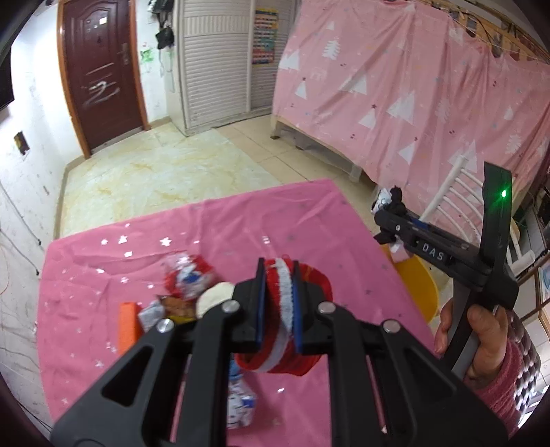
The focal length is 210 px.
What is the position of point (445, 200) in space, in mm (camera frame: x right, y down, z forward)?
(501, -48, 488)

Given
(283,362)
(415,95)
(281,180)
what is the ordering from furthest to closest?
(281,180) → (415,95) → (283,362)

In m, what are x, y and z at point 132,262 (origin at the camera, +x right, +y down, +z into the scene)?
(-0.203, 0.064, 0.239)

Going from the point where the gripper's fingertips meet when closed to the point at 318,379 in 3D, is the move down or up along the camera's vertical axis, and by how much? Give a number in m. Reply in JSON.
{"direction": "down", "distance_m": 0.137}

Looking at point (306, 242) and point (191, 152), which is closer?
point (306, 242)

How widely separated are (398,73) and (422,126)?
14.78 inches

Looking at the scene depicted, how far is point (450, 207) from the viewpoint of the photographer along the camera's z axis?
0.480m

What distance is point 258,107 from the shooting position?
231.3 centimetres

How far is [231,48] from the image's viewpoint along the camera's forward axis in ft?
5.031

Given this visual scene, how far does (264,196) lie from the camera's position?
34.4cm

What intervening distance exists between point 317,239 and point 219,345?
25.6cm

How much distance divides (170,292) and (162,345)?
0.584 feet

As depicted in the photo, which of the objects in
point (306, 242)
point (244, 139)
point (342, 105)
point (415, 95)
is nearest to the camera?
point (306, 242)

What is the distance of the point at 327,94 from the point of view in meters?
1.329

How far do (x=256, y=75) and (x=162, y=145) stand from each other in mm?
1265

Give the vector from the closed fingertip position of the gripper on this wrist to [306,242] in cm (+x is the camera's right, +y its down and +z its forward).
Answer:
(4.0, 0.1, 16.4)

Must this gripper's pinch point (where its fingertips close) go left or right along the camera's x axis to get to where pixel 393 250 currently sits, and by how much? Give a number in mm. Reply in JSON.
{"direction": "right", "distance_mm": 127}

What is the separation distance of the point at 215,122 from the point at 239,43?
908 mm

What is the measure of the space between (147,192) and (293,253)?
1.508 m

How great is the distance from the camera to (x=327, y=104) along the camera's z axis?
4.504 feet

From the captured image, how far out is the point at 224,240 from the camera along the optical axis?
284 millimetres

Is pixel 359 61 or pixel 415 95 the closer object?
pixel 415 95

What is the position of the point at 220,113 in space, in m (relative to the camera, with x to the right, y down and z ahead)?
(-0.617, -1.104, 2.014)

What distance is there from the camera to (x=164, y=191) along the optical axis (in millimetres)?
1398

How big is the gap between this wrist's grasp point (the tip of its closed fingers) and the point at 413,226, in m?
0.129

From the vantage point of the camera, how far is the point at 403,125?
41.84 inches

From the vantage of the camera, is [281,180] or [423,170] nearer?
[423,170]
